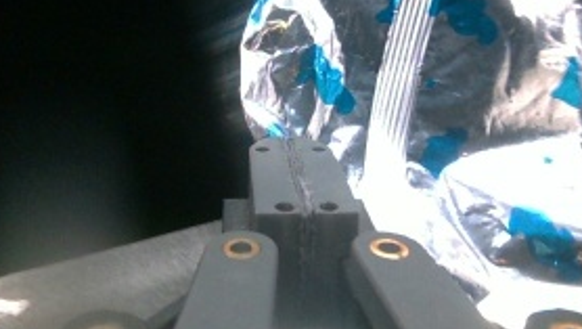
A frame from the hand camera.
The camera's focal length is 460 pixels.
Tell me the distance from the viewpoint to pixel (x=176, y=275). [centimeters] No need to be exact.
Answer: around 149 centimeters
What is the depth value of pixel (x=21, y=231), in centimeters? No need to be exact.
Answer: around 127 centimeters
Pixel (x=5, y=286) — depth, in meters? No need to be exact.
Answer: around 1.48 meters
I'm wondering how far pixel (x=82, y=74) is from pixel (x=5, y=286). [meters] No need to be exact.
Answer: around 0.89 meters
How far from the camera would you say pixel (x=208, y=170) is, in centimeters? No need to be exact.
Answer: around 136 centimeters
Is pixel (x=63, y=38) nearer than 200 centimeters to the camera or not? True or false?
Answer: true
